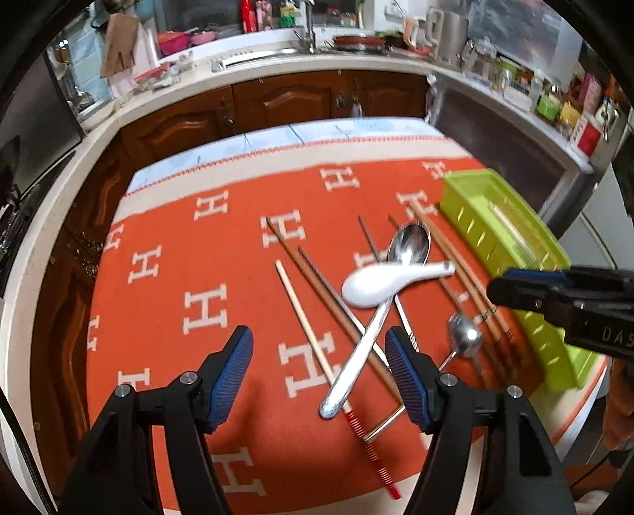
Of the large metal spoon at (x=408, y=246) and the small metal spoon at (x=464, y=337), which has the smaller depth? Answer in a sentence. The nearer to the camera, of the large metal spoon at (x=408, y=246) and the small metal spoon at (x=464, y=337), is the small metal spoon.
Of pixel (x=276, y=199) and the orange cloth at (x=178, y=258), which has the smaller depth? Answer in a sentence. The nearer to the camera, of pixel (x=276, y=199) and the orange cloth at (x=178, y=258), is the orange cloth at (x=178, y=258).
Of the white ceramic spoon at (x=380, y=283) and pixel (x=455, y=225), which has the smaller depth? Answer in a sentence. The nearer to the camera, of the white ceramic spoon at (x=380, y=283) and pixel (x=455, y=225), is the white ceramic spoon at (x=380, y=283).
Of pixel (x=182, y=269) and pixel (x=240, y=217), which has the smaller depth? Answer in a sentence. The nearer to the camera, of pixel (x=182, y=269) and pixel (x=240, y=217), is pixel (x=182, y=269).
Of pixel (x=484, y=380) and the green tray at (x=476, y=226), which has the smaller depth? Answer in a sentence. The nearer to the camera, of pixel (x=484, y=380) and the green tray at (x=476, y=226), is pixel (x=484, y=380).
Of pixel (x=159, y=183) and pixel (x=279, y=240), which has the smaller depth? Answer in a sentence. The nearer to the camera, of pixel (x=159, y=183) and pixel (x=279, y=240), is pixel (x=279, y=240).
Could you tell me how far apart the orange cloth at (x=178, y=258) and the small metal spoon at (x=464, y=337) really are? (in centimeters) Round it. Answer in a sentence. In the real scene, the orange cloth at (x=178, y=258) and the small metal spoon at (x=464, y=337) are separated by 31 centimetres, point to point.
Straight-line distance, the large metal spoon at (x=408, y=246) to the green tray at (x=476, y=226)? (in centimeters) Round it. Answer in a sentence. Measured in 3D, the distance from the large metal spoon at (x=408, y=246) to the green tray at (x=476, y=226) is 9 centimetres.
